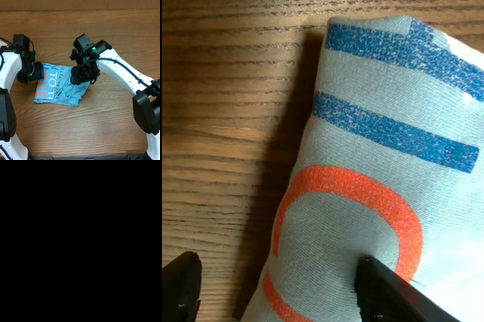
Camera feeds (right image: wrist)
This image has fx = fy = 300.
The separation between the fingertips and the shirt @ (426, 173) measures 58 millimeters.
